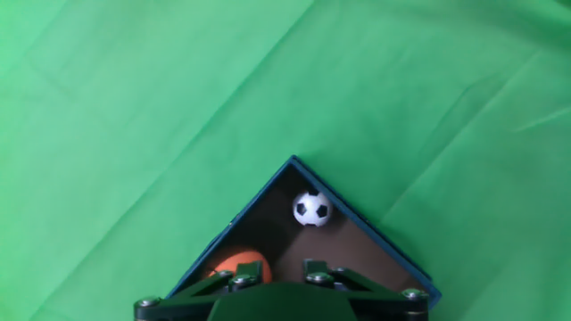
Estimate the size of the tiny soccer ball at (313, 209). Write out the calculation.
Physical size ≈ 3.3 cm
Opposite edges: (293, 209), (332, 209)
Size in pixels = 332 - 293 = 39 px
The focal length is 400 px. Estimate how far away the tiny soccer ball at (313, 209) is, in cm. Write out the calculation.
Distance from the camera = focal length × physical size / size in pixels = 400 × 3.3 / 39 = 33.8 cm
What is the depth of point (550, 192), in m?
0.357
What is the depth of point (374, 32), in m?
0.372
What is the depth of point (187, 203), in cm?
38.0
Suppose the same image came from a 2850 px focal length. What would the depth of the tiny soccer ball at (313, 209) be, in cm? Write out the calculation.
Distance from the camera = focal length × physical size / size in pixels = 2850 × 3.3 / 39 = 241.2 cm
